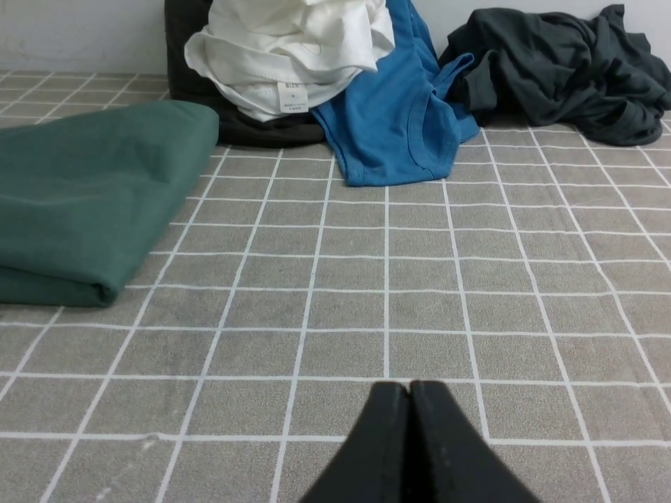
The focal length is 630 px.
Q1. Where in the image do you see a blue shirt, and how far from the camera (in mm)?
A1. column 393, row 119, 572 mm

